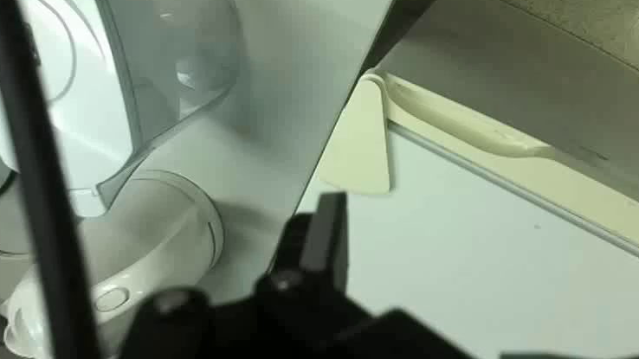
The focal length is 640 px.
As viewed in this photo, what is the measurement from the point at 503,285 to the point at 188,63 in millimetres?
391

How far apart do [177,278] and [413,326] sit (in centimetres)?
68.6

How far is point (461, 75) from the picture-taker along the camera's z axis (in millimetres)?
670

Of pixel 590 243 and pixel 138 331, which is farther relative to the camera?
pixel 590 243

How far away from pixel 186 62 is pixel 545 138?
370 mm

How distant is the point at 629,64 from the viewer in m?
1.263

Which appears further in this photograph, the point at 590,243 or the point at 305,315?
the point at 590,243

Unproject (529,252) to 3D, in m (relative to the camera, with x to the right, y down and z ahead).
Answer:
(0.197, 0.069, 0.580)

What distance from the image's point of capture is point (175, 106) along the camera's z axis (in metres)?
0.601

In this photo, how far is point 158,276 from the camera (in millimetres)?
715

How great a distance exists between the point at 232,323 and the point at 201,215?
0.712 m

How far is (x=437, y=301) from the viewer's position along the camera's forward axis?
2.079 feet

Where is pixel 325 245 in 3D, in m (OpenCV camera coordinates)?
(0.002, 0.013, 0.132)

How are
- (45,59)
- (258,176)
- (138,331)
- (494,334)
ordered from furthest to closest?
(258,176) > (494,334) > (45,59) > (138,331)

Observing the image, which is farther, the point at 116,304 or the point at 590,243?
the point at 116,304

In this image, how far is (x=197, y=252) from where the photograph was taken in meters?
0.788

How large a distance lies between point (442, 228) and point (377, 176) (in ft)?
0.267

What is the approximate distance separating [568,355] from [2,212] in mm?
830

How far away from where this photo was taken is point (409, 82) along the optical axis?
1.915 ft

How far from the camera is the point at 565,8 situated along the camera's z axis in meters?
1.262

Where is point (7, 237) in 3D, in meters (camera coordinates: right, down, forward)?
(-0.463, 0.085, 1.035)

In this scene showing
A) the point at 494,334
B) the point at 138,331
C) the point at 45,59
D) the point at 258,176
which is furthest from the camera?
the point at 258,176

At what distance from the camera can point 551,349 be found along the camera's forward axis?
0.612 meters
